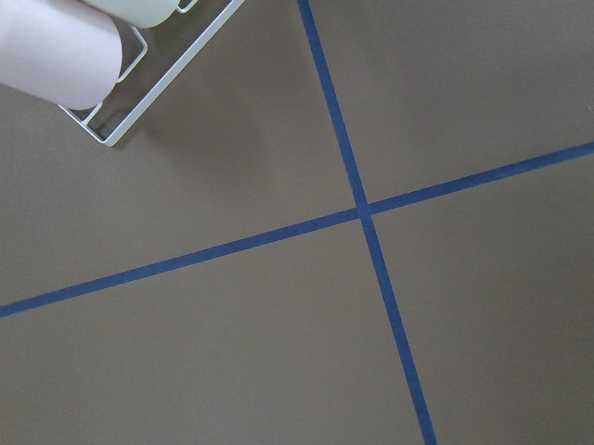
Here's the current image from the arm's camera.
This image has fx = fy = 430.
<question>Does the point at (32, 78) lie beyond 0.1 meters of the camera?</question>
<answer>yep</answer>
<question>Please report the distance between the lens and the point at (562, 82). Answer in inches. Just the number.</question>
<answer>14.4</answer>
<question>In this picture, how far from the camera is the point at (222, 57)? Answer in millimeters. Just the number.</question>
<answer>391</answer>
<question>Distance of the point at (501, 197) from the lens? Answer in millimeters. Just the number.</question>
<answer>365</answer>
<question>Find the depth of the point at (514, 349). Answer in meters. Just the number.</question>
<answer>0.358</answer>
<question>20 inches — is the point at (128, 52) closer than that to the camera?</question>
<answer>yep</answer>
